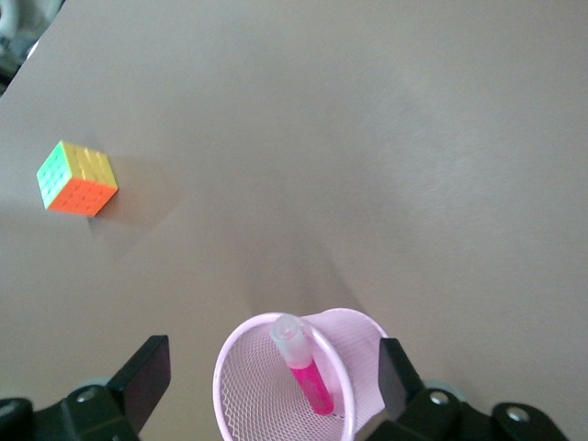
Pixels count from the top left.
| Euclidean the pink marker near column 310, row 377–the colour cube near column 77, row 178 (m) | 0.349 |
| the colour cube breadth (m) | 0.094 |
| the pink marker-the colour cube closer to camera | pink marker |
